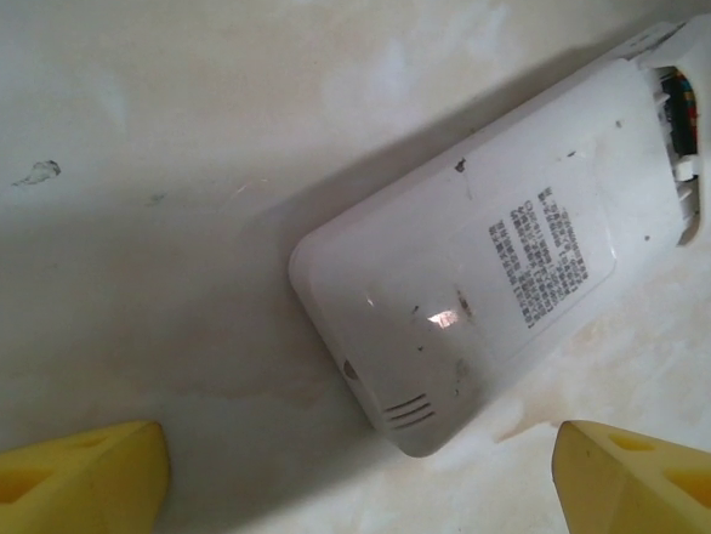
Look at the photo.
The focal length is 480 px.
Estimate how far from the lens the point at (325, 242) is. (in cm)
~9.0cm
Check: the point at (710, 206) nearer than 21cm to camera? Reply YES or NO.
YES
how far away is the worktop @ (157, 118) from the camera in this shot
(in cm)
~8.6cm
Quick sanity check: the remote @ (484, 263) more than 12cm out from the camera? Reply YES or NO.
NO
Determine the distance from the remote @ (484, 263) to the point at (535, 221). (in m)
~0.016m
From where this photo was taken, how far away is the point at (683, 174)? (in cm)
~11.9cm
